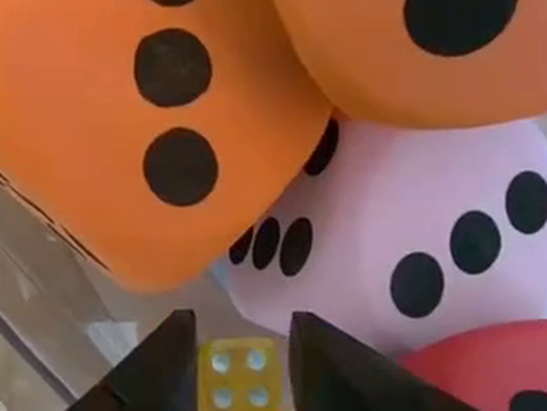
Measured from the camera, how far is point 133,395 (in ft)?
0.220

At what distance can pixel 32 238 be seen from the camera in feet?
0.616

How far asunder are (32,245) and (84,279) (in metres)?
0.021

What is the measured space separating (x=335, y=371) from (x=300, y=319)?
0.070ft

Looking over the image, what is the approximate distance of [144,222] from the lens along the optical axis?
123 millimetres

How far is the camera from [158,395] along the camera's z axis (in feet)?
0.222

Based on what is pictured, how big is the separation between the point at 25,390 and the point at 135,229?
100 millimetres

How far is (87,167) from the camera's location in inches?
4.65

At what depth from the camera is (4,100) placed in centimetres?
11.2

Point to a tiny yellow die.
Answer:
(241,378)

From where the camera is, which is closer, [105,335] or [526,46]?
[526,46]

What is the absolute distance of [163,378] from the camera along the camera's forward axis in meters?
0.073

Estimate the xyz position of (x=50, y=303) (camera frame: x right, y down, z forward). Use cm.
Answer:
(-7.7, 3.4, 18.9)

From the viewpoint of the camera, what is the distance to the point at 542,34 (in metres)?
0.097

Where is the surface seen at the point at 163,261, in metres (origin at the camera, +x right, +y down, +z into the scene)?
(-0.025, 0.013, 0.128)
